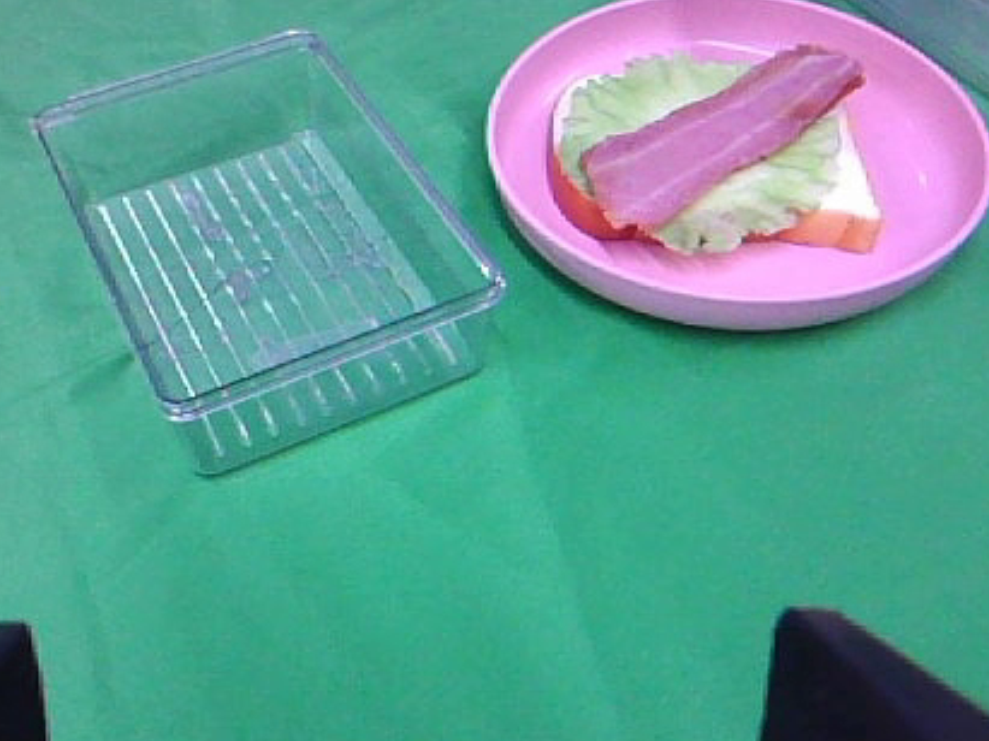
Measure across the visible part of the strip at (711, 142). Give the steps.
True size ~ 13.0 cm
Opposite edges: (596, 200), (859, 69)
Size in the image = sqrt((859 - 596)**2 + (200 - 69)**2) = 294 px
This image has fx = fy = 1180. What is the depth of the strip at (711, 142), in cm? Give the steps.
Distance = focal length * true size / size in the image = 1180 * 13.0 / 294 = 52.2 cm
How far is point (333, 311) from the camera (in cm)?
49.4
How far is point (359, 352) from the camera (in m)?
0.42
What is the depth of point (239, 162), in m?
0.56
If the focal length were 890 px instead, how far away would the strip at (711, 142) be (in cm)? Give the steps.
Distance = focal length * true size / size in the image = 890 * 13.0 / 294 = 39.4 cm
